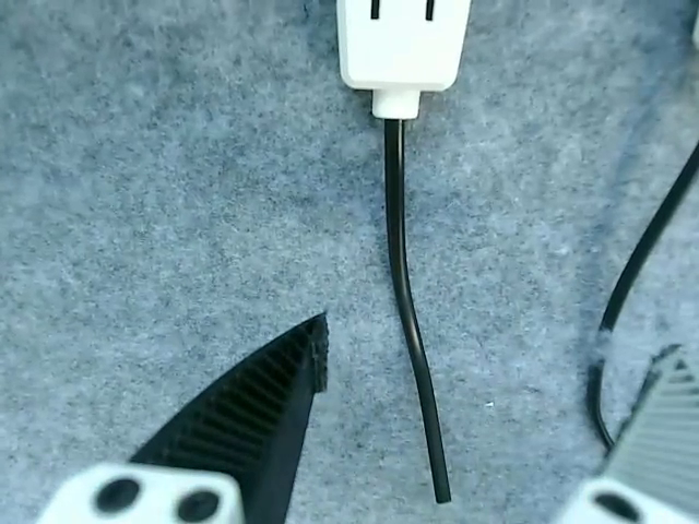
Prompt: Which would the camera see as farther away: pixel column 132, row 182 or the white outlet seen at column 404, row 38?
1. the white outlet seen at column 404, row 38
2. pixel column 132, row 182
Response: 2

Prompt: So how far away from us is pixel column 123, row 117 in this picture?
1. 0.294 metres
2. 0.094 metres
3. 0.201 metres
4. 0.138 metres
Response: 4

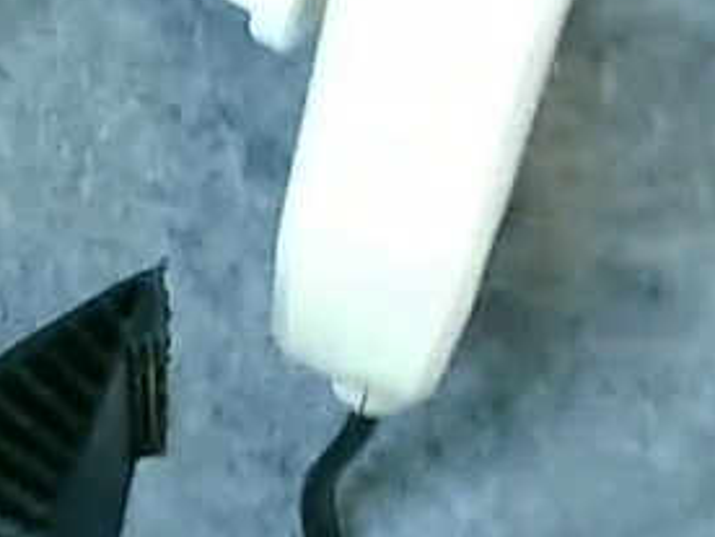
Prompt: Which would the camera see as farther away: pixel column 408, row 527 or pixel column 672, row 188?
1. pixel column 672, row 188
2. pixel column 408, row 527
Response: 2

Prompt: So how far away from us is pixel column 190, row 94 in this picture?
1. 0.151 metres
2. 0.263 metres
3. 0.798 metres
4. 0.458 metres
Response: 1

